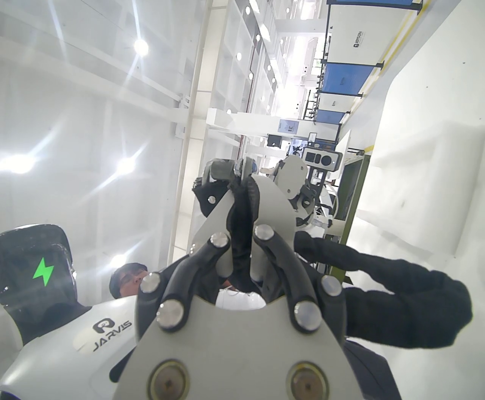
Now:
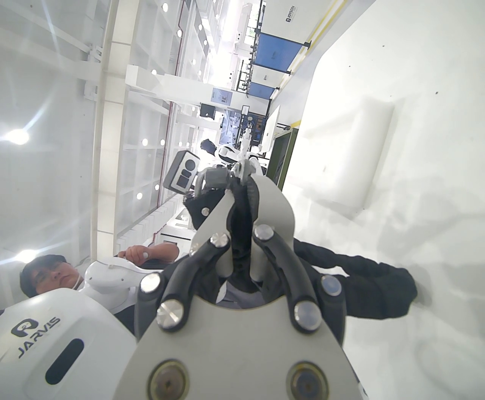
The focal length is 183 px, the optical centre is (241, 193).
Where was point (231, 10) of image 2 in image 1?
[297, 47]
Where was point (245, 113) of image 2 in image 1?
[312, 140]
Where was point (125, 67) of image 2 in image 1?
[206, 110]
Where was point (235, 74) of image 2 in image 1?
[302, 104]
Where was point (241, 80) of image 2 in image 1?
[309, 109]
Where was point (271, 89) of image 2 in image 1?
[341, 114]
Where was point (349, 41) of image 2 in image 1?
[424, 60]
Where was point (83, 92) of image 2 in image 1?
[175, 132]
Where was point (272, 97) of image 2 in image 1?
[342, 121]
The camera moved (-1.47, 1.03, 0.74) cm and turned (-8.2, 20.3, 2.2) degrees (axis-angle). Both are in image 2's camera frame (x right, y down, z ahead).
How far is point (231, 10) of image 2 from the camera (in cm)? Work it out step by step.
Match in image 1: (297, 47)
Lens distortion: too large to triangulate
Estimated depth ≈ 488.6 cm
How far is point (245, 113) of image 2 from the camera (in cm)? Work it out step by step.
Match in image 1: (312, 140)
Lens distortion: small
Corrected for the turn = (312, 140) rotated by (8.2, -20.3, -2.2) degrees = (243, 113)
Parallax in x = 243 - 245 = -2 px, too small to triangulate
Estimated depth ≈ 458.2 cm
